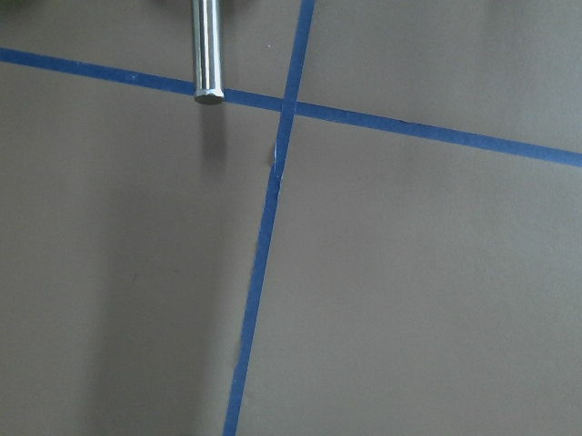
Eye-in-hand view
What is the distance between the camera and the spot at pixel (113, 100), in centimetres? 31.7 centimetres from the camera.
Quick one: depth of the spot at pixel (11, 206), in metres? Approximately 0.319 metres.
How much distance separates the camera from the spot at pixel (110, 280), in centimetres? Roughly 32.2 centimetres.
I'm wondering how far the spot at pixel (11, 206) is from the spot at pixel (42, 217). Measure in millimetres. The distance is about 25 millimetres.
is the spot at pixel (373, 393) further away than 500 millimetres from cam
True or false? False
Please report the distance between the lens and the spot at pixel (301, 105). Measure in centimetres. Roughly 31.9 centimetres from the viewpoint.
